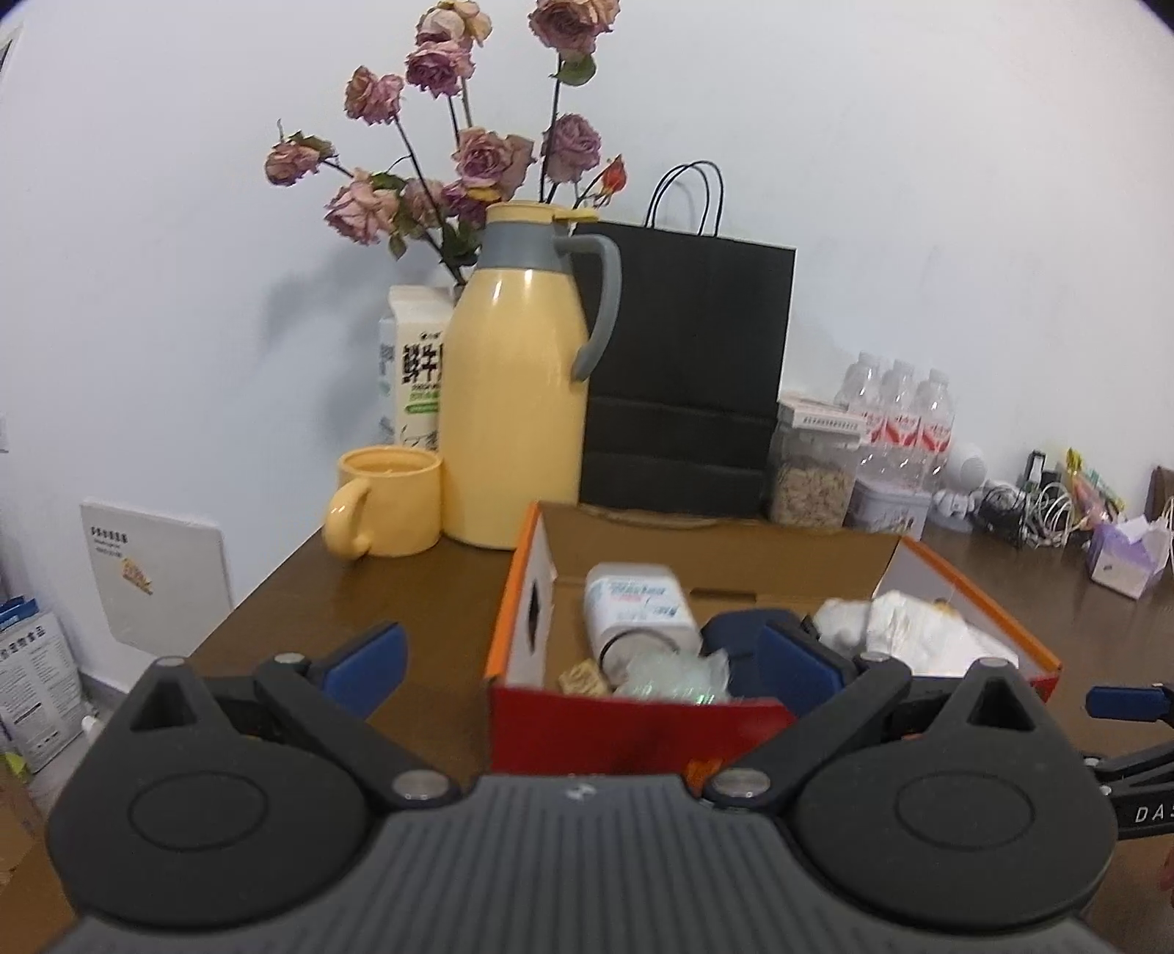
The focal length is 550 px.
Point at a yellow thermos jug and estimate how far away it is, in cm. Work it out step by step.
Location: (519, 356)
Edges: (443, 358), (586, 389)
Span in pixels = √((586 − 443)² + (389 − 358)²) = 146 px
True span ≈ 13.2 cm
Depth = focal length × true span / span in pixels = 550 × 13.2 / 146 = 49.7 cm
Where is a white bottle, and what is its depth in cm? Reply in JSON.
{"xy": [935, 405], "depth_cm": 67.7}
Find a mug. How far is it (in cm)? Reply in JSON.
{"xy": [385, 505], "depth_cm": 44.4}
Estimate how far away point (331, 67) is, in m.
0.566
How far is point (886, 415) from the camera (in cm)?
67.3
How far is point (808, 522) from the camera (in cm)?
63.0
